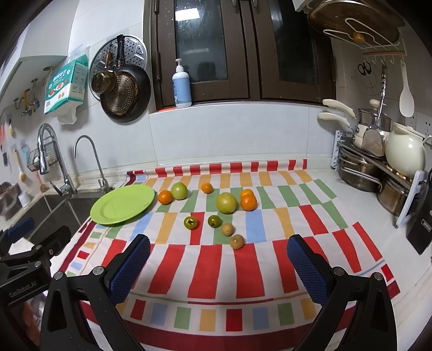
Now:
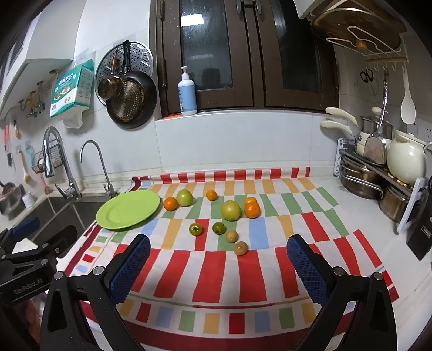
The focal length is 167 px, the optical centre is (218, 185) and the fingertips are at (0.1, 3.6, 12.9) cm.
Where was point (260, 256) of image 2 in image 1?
[257, 250]
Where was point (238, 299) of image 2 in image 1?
[235, 295]
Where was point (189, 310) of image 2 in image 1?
[184, 307]
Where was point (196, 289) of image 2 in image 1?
[191, 285]
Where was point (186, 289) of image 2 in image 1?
[182, 284]
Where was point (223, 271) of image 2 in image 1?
[219, 266]
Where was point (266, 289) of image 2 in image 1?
[264, 283]
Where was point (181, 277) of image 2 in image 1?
[176, 272]
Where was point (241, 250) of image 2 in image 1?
[238, 244]
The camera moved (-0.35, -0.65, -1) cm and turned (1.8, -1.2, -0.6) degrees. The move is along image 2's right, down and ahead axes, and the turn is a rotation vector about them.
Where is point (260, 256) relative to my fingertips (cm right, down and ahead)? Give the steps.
Match in image 1: (257, 250)
Lens distortion: small
With the camera's turn undone = (257, 250) rotated by (-1.8, 1.2, 0.6) degrees = (261, 257)
Disparity in x = 261 - 260 = 1 px, too small to triangulate
Depth by eye ≈ 29.9 cm
Right of the camera ≈ 8.2 cm
Down from the camera ≈ 13.8 cm
From the fingertips = (right, down, depth) - fingertips = (8.2, 13.8, 29.9) - (0.1, 3.6, 12.9) = (8.1, 10.2, 17.0) cm
Is that point where the fingertips would close? no
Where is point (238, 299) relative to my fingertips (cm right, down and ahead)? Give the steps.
Match in image 1: (235, 295)
Lens distortion: too large to triangulate
Depth by eye ≈ 21.9 cm
Right of the camera ≈ 3.3 cm
Down from the camera ≈ 18.1 cm
From the fingertips = (right, down, depth) - fingertips = (3.3, 18.1, 21.9) - (0.1, 3.6, 12.9) = (3.2, 14.5, 9.0) cm
Is that point where the fingertips would close? no
